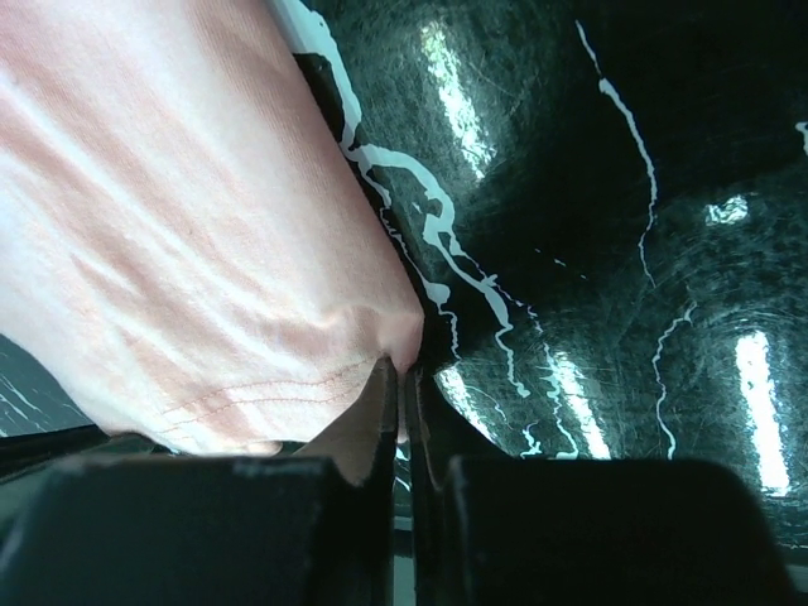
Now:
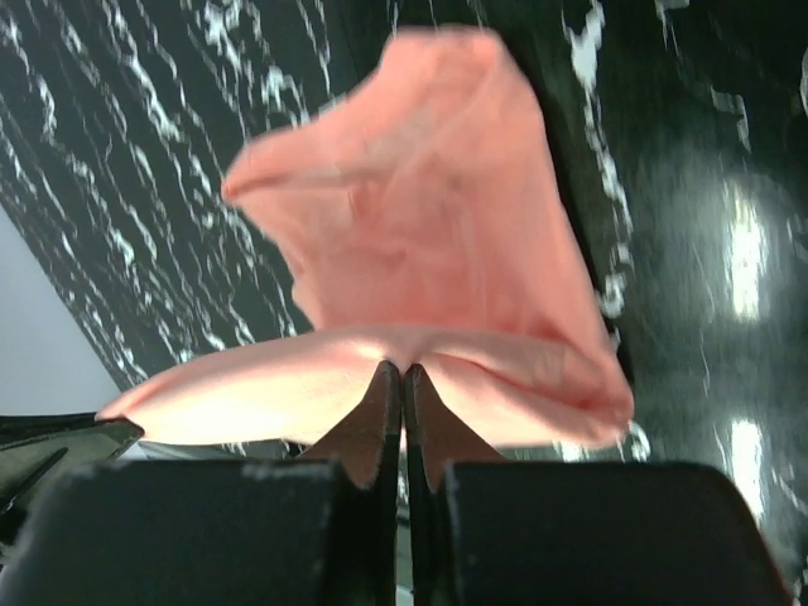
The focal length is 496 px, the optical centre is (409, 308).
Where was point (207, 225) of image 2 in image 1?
out of view
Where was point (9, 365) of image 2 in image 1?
out of view
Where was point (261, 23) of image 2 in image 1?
out of view
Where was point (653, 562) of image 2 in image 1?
on the gripper
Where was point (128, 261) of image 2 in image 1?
out of view
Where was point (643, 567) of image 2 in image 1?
on the gripper
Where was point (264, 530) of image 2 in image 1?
on the gripper
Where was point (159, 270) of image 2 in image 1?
out of view
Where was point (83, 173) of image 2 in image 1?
out of view
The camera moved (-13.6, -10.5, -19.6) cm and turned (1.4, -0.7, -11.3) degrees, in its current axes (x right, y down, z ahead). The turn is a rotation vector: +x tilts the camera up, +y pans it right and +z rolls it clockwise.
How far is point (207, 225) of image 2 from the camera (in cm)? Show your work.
Same point in image 1: out of view, so can't triangulate
Depth by eye: about 42.1 cm
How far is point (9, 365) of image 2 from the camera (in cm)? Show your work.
Same point in image 1: out of view, so can't triangulate
Depth by eye: about 66.2 cm
